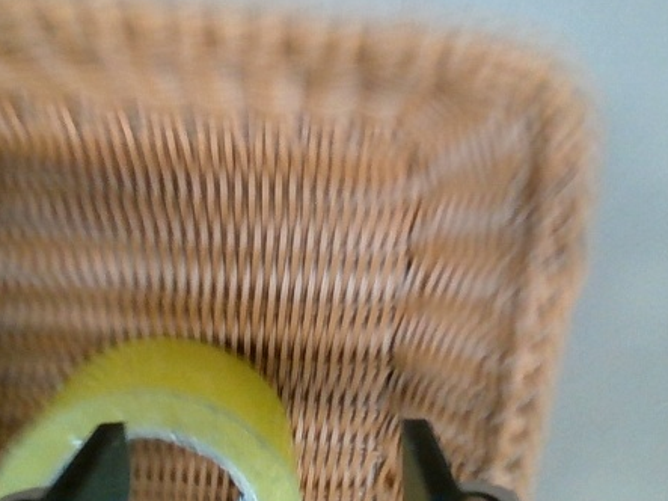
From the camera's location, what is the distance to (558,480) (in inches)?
11.01

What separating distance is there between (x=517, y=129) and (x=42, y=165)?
0.572ft

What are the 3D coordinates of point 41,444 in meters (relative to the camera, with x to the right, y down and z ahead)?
(-0.096, 0.063, 0.187)

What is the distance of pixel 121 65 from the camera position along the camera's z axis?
180 mm

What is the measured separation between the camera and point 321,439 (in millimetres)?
260

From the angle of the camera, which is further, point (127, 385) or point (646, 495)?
point (646, 495)

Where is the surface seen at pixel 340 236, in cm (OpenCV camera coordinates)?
(0.2, -0.6, 24.1)

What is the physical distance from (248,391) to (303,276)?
51 millimetres

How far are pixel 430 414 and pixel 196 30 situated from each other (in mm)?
163

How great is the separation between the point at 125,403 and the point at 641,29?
0.25 metres

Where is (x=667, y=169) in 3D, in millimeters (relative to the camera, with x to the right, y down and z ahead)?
(142, -35, 255)

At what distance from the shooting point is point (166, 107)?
0.685 ft

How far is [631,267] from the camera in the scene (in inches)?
10.33

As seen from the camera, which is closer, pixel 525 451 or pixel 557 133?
pixel 557 133

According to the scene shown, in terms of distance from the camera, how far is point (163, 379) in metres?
0.20

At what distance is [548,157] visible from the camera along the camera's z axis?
0.18 meters

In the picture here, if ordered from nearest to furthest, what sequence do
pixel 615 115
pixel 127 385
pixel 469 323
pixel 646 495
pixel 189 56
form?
pixel 189 56 → pixel 127 385 → pixel 469 323 → pixel 615 115 → pixel 646 495

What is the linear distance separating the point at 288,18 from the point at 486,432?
5.99 inches

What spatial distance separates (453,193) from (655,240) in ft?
0.35

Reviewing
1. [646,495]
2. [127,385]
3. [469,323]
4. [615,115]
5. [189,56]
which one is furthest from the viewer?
[646,495]

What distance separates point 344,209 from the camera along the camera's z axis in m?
0.24

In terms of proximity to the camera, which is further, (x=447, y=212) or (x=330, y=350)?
(x=330, y=350)

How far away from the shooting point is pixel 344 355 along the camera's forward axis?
25.2 centimetres
